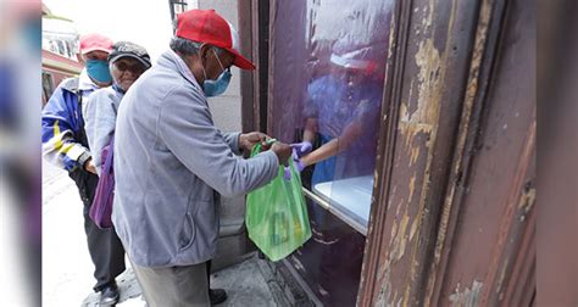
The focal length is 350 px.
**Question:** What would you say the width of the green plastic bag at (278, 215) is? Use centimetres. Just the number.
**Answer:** 23.4

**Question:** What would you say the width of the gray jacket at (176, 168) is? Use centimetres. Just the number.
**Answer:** 52.6

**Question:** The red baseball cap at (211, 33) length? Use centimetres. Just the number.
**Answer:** 29.5

